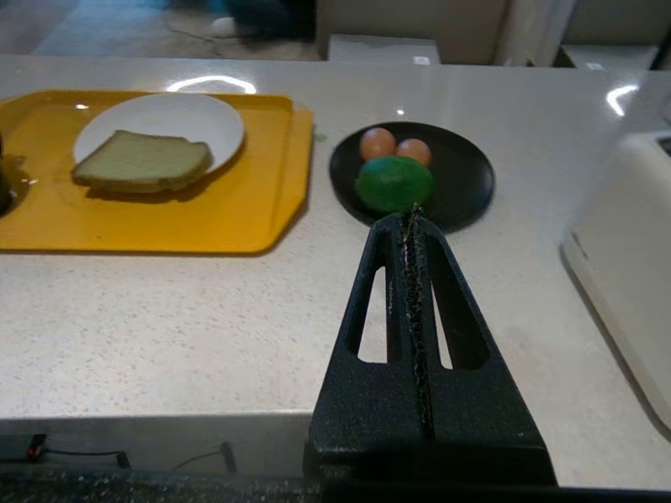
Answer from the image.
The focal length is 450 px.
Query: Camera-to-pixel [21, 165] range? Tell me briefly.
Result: That's 0.581 meters.
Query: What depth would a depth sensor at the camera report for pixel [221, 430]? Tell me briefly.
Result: Maybe 0.391 meters.
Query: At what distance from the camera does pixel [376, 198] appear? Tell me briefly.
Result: 0.489 meters from the camera.
